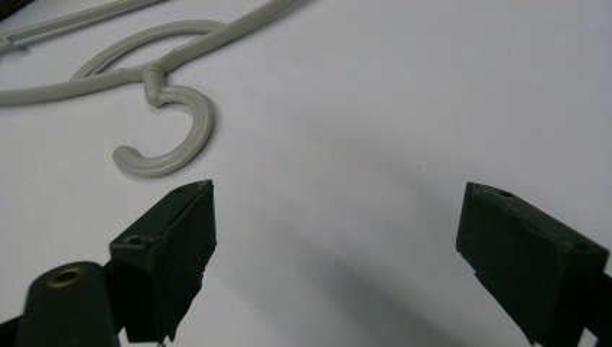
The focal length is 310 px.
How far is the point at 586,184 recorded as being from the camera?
145mm

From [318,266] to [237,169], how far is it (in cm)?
7.0

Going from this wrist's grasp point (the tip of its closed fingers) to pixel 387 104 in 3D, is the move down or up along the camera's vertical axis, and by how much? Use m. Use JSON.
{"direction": "up", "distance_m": 0.047}

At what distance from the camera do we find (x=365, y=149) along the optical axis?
17.1 cm

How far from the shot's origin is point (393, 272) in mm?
137

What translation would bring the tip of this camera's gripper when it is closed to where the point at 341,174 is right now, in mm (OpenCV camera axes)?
(10, -6, 53)

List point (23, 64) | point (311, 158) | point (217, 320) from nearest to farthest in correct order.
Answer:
point (217, 320) < point (311, 158) < point (23, 64)

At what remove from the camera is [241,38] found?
0.765 ft

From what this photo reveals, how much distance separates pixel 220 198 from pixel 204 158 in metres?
0.03

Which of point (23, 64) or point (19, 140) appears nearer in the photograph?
point (19, 140)

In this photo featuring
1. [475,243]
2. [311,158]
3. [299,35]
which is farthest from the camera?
[299,35]

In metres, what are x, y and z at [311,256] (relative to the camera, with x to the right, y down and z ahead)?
(0.003, 0.039, 0.146)

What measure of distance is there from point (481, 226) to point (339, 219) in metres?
0.08

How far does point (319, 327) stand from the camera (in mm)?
131

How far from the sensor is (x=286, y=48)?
0.22m

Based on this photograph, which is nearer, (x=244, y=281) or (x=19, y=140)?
(x=244, y=281)

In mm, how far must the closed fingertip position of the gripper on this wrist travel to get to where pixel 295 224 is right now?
49

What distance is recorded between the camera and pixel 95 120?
0.691 feet

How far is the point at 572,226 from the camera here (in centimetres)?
13.7

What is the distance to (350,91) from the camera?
0.19 m

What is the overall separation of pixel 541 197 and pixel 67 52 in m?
0.34

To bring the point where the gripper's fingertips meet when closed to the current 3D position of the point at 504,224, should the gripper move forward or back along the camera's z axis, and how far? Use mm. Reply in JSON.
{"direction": "back", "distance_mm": 37}

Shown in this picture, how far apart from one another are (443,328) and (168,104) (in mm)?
200

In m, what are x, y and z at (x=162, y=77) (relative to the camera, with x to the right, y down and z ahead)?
(-0.098, -0.066, 0.215)

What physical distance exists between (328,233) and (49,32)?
0.31 m

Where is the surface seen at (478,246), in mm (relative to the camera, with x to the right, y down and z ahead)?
(47, 20, 85)

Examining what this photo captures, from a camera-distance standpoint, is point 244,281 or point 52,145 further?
point 52,145
